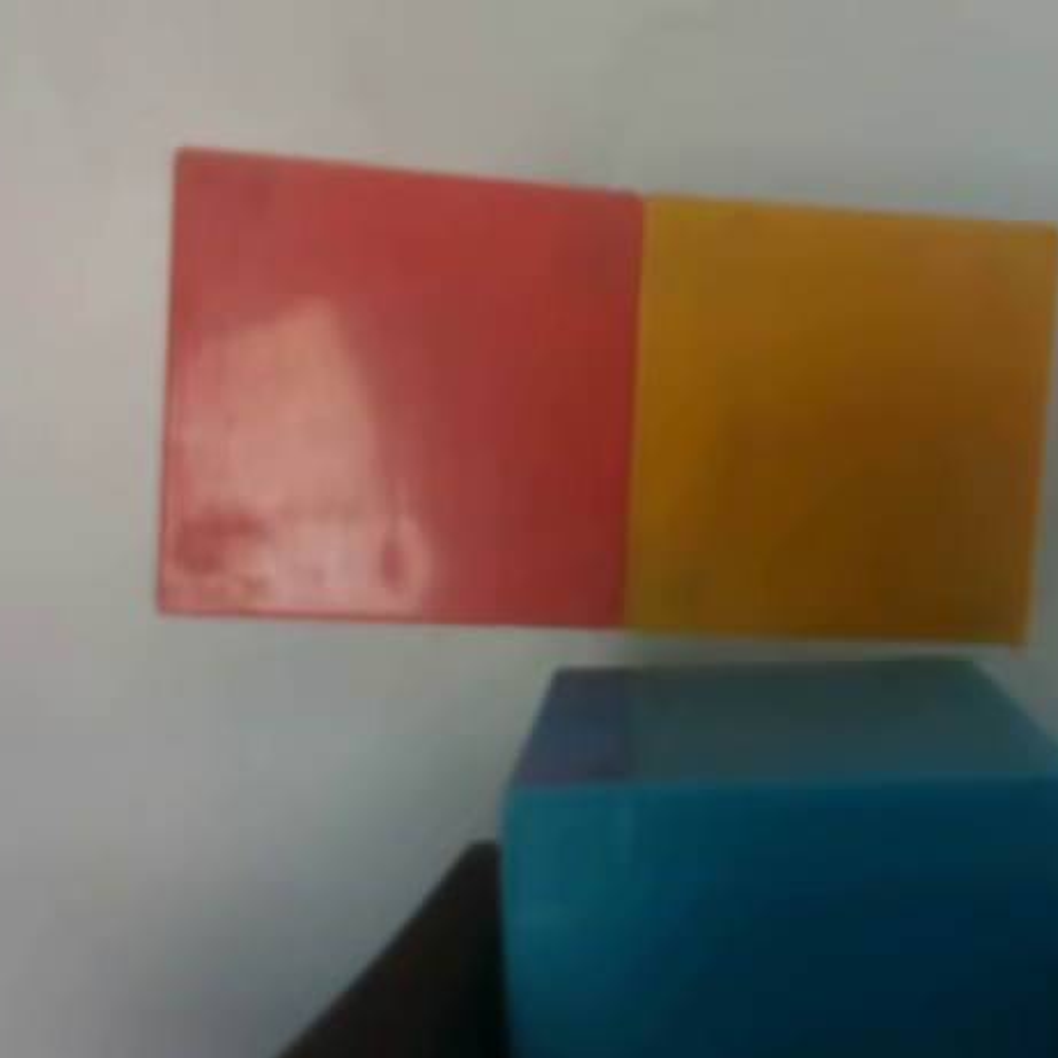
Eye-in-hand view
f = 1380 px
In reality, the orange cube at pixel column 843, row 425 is 1.5 in wide.
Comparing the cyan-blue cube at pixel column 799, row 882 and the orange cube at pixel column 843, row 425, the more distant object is the orange cube.
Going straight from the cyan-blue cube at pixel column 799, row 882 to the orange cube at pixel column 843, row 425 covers 1.7 in.
